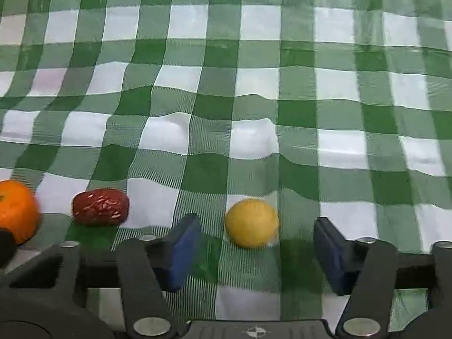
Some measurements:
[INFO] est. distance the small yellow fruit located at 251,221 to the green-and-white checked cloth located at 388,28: 0.20 meters
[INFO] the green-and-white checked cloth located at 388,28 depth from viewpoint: 0.28 meters
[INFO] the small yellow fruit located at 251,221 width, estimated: 0.03 meters
